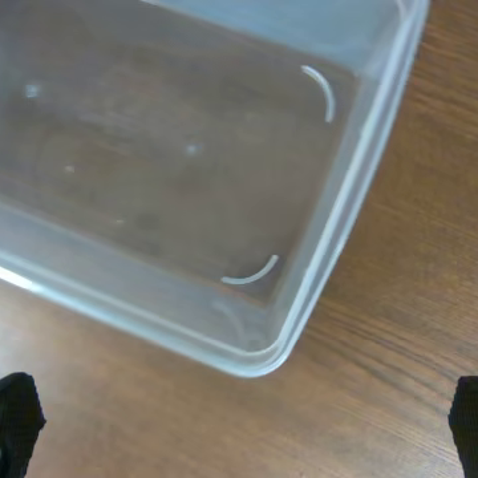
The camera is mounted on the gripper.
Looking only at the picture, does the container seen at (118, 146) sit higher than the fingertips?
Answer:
yes
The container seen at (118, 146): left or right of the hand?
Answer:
left
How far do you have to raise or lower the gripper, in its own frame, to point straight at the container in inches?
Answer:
up by 0.2 in
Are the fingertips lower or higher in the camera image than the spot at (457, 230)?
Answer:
lower
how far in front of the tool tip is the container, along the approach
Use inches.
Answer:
approximately 8.8 in
